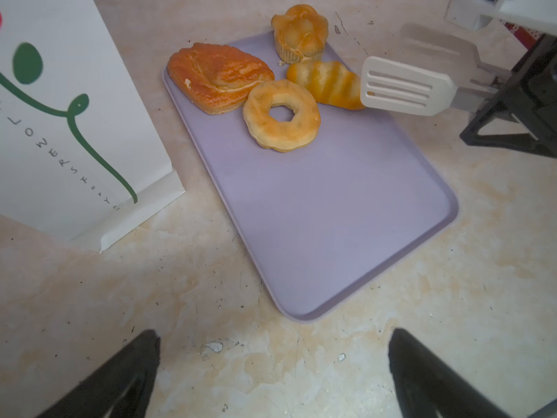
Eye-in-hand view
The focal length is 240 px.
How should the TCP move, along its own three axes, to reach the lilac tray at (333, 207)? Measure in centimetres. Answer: 7.6 cm right, 4.2 cm down, 20.0 cm forward.
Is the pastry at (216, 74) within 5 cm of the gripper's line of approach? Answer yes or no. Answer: No.
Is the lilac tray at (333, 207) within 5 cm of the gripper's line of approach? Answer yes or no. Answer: No.
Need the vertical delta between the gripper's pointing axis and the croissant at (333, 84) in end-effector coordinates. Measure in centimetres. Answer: 8.4 cm up.
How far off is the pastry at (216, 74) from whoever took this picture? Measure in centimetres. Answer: 29.8 cm.
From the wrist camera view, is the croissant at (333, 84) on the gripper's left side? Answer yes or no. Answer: No.
